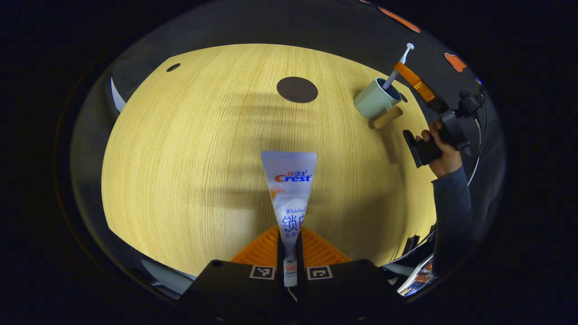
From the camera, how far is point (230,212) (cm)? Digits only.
18.7

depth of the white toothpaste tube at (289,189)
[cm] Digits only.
12.3

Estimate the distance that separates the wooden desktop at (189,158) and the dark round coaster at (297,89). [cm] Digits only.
25.1

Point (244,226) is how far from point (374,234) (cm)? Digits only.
23.6

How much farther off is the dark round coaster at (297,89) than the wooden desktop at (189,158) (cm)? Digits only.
6.5

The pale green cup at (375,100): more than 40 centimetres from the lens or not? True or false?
False

